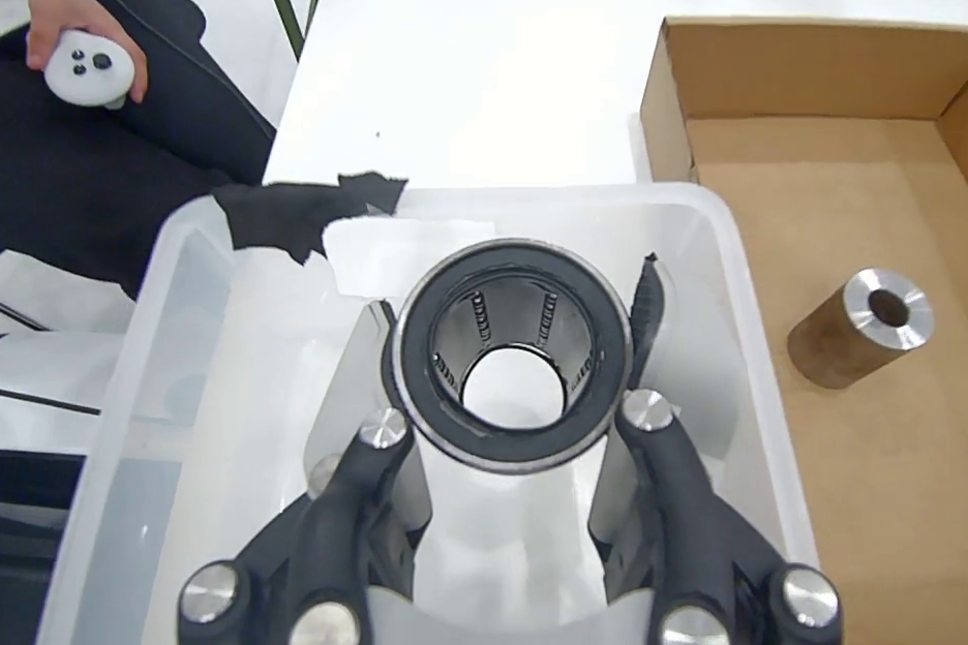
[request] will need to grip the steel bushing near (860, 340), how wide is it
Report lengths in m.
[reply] 0.037 m
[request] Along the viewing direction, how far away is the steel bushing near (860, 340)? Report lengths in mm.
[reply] 197 mm
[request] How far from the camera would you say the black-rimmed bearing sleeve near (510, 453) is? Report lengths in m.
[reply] 0.098 m
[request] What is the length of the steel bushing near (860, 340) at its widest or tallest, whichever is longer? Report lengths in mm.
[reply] 62 mm
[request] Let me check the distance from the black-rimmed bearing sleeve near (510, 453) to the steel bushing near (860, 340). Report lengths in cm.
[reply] 17.0 cm
